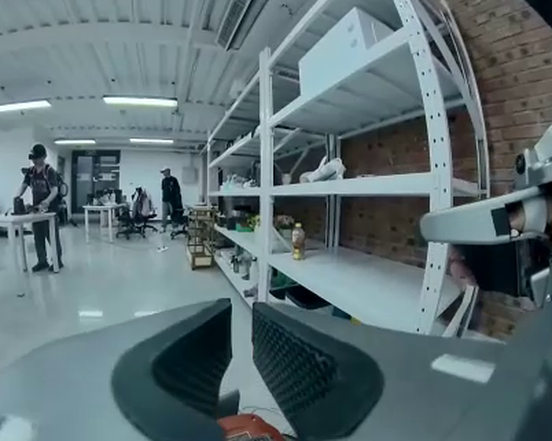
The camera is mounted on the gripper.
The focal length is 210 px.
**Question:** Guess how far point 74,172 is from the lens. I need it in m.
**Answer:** It's about 3.669 metres away.

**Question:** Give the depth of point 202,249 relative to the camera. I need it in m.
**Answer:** Roughly 3.204 metres from the viewpoint.

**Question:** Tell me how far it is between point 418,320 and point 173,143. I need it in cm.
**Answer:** ~550.1 centimetres

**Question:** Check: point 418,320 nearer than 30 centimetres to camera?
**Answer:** no

